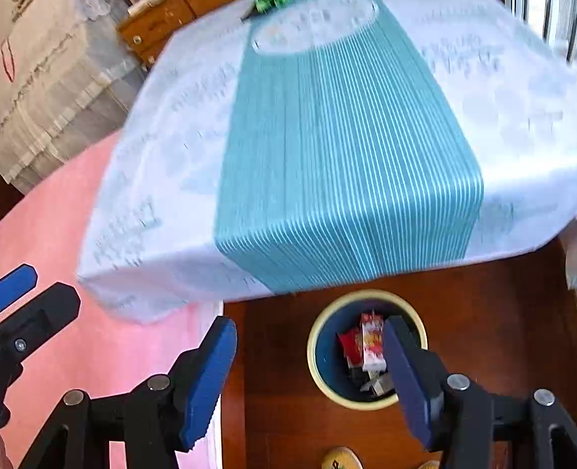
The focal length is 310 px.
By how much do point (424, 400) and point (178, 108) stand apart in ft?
1.608

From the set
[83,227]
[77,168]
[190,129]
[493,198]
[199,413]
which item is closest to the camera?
[199,413]

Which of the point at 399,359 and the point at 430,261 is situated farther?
the point at 430,261

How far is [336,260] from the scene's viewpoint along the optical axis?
0.279m

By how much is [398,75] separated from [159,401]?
1.145 ft

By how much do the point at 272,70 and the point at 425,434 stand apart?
1.405 feet

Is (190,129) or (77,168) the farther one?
(77,168)

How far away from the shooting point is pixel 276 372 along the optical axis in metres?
0.850

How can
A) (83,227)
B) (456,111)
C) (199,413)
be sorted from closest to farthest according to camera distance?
(199,413), (456,111), (83,227)

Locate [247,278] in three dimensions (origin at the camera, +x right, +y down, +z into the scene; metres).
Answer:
(-0.042, 0.045, 0.317)

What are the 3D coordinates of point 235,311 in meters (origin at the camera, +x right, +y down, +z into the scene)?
(-0.143, 0.204, 0.805)

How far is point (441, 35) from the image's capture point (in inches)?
11.84

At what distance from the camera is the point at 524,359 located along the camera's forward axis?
1.992 feet

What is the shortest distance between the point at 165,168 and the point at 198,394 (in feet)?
1.149

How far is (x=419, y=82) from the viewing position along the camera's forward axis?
27.7 cm

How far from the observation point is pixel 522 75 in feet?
0.764

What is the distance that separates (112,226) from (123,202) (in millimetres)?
38

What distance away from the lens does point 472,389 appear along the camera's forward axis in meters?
0.068

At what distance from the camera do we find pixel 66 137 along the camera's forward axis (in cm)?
137.8

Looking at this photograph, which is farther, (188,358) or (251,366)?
(251,366)

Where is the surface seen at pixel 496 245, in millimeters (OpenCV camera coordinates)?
(199, 10, 248)

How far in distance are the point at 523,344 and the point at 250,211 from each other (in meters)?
0.821

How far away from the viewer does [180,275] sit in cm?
32.4
